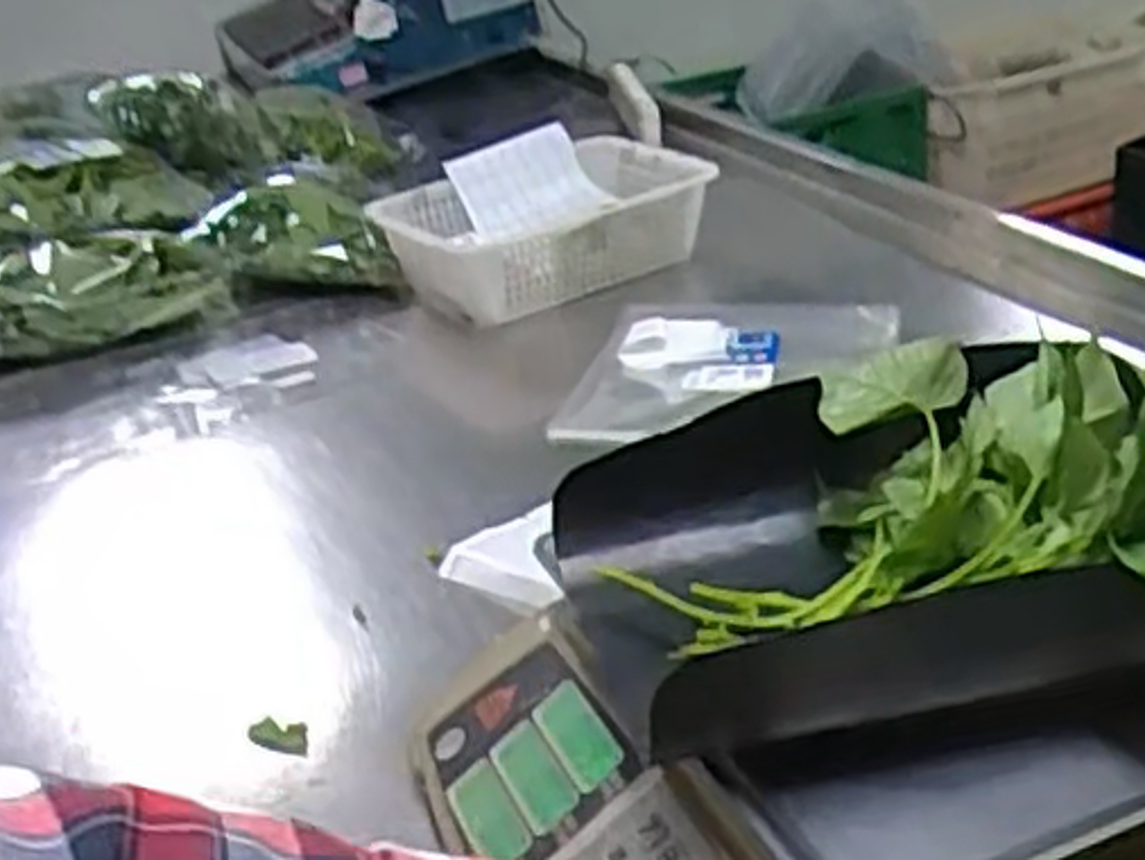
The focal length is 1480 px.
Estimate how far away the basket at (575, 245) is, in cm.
147.4
